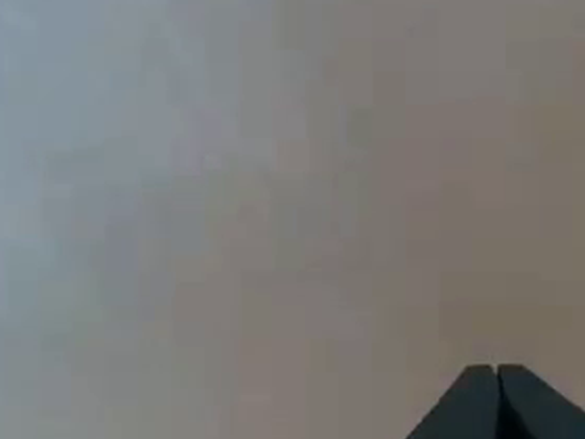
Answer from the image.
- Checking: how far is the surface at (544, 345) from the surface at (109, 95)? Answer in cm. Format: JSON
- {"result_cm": 12.1}
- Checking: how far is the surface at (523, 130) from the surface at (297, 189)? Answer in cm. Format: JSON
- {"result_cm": 5.4}
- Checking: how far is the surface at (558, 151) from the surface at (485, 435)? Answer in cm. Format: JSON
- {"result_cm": 10.3}
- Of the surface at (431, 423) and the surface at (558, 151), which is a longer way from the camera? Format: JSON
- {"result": "surface at (558, 151)"}
